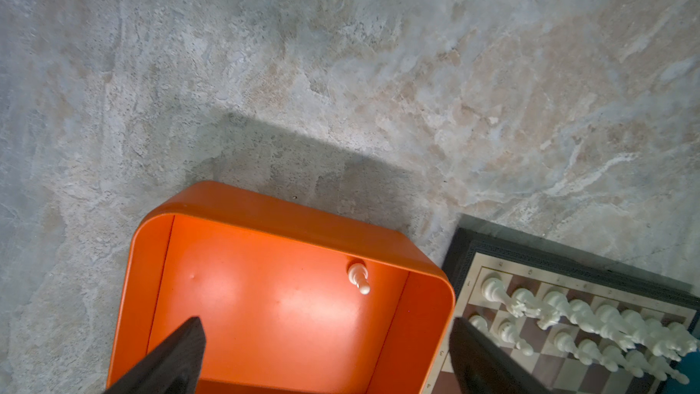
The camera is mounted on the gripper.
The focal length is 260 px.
- How close are the fingertips to the orange tray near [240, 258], distance-wise?
- 4.5 in
- What translation of the gripper, in its own frame, lands the fingertips on the white chessmen near [611, 353]?
- 10.7 in to the right, then 6.2 in down, then 3.4 in forward
- Looking down the gripper's axis, how far ahead of the tips is the white pawn near [494, 288]?
- 3.3 in
- What's the sideways correction so the jaws line up with the white pawn near [494, 288]?
- 5.3 in to the right
